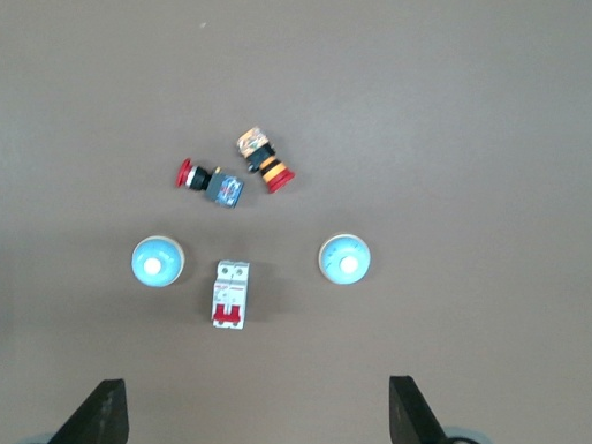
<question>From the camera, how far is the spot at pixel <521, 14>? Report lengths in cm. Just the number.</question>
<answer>55</answer>
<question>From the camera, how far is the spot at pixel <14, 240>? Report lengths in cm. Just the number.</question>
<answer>56</answer>
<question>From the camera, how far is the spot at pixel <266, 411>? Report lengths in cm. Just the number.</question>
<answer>59</answer>
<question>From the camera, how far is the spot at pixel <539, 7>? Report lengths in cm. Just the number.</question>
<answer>55</answer>
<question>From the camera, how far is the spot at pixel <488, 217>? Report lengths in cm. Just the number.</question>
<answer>58</answer>
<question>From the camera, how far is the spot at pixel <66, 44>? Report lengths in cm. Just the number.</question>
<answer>53</answer>
